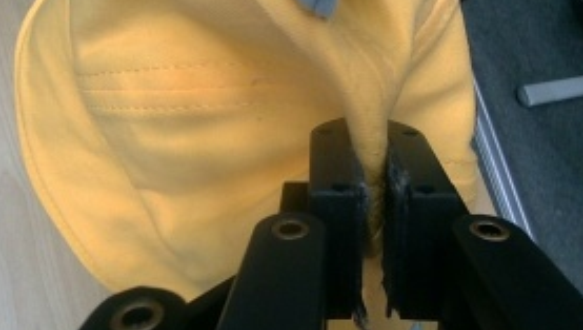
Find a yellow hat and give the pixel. (188,97)
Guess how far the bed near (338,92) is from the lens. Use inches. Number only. Bed not found.
